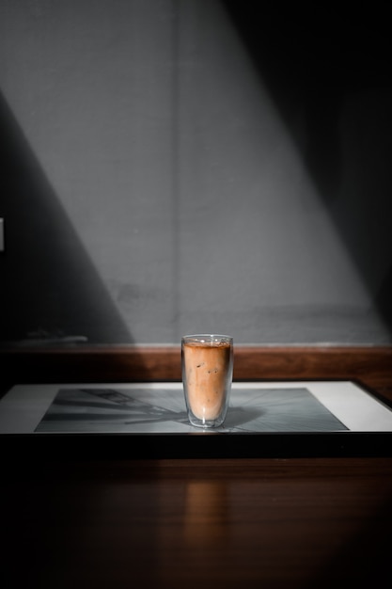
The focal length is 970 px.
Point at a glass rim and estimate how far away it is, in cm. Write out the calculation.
Pixel: (207, 336)
Endpoints: (182, 336), (232, 336)
Size in the image = 232 - 182 = 50 px
True size ≈ 7.8 cm
Distance from the camera = focal length × true size / size in the image = 970 × 7.8 / 50 = 151.3 cm
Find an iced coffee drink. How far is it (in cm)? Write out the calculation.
Pixel: (207, 377)
Endpoints: (207, 335), (207, 426)
Size in the image = 426 - 335 = 91 px
True size ≈ 13.8 cm
Distance from the camera = focal length × true size / size in the image = 970 × 13.8 / 91 = 147.1 cm
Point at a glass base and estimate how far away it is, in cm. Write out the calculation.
Pixel: (206, 422)
Endpoints: (189, 421), (222, 423)
Size in the image = √((222 - 189)² + (423 - 421)²) = 33 px
True size ≈ 5.0 cm
Distance from the camera = focal length × true size / size in the image = 970 × 5.0 / 33 = 147.0 cm
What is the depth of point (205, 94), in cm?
193.5
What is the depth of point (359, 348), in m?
1.960
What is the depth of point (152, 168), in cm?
193.4
